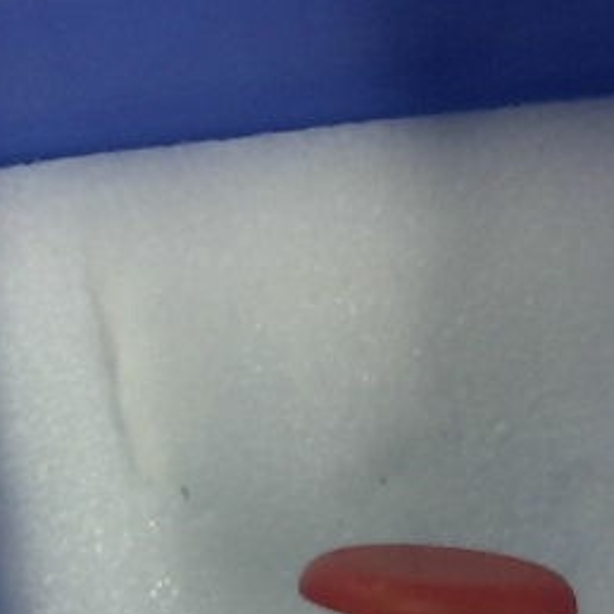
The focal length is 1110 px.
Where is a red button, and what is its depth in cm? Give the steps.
Location: (434, 605)
Edges: (322, 605), (574, 605)
Apparent size = 574 - 322 = 252 px
True size ≈ 3.4 cm
Depth = focal length * true size / apparent size = 1110 * 3.4 / 252 = 15.0 cm
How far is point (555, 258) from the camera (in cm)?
22.6
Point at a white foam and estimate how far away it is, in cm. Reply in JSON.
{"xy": [210, 362], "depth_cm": 22.8}
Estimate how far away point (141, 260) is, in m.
0.225
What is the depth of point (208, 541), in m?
0.232
